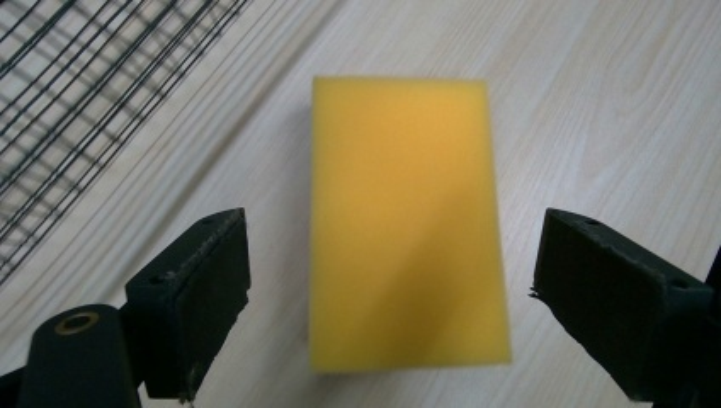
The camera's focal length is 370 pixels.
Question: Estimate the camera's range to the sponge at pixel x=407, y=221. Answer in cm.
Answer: Its depth is about 12.8 cm.

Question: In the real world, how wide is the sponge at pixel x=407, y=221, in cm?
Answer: My estimate is 6.6 cm.

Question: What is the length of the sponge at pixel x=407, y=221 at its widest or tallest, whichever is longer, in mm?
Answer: It measures roughly 101 mm.

